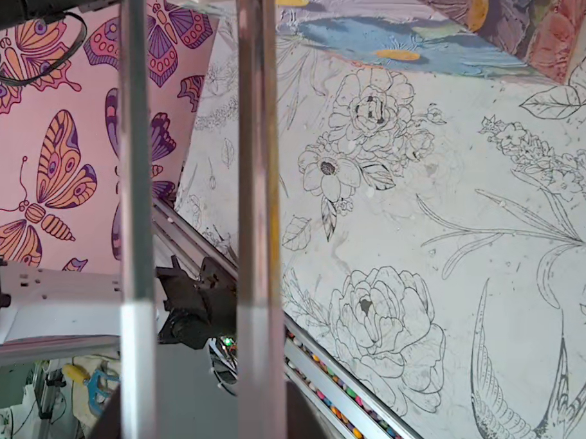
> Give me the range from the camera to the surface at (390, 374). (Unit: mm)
493 millimetres
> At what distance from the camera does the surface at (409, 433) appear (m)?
0.479 metres
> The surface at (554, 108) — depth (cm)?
39.2 centimetres
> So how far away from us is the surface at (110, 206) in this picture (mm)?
804 millimetres
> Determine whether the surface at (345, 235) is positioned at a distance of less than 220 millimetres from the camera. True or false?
False
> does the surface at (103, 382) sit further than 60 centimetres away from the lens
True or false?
True
